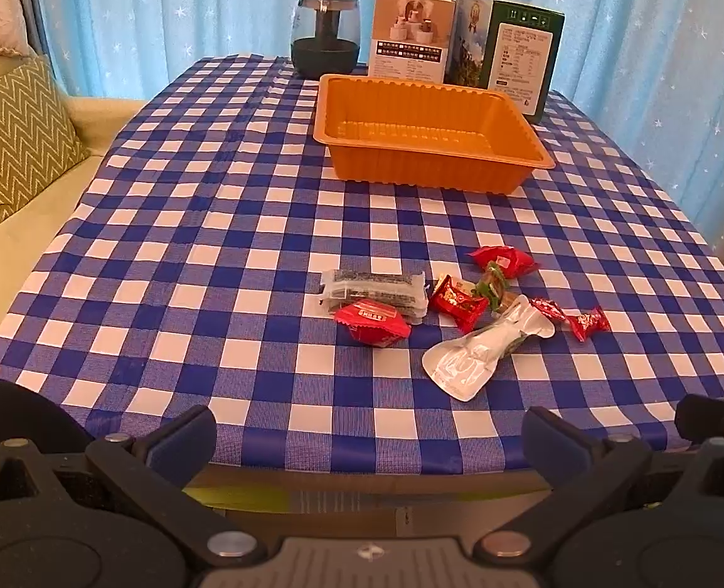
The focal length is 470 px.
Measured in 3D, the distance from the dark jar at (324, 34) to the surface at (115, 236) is 22.3 inches.
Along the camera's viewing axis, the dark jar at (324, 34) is 30.1 inches out.
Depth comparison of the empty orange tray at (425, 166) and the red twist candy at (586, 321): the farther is the empty orange tray.
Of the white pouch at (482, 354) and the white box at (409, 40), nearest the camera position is the white pouch.
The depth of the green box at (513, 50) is 25.3 inches.
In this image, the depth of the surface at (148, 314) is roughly 14.1 inches.
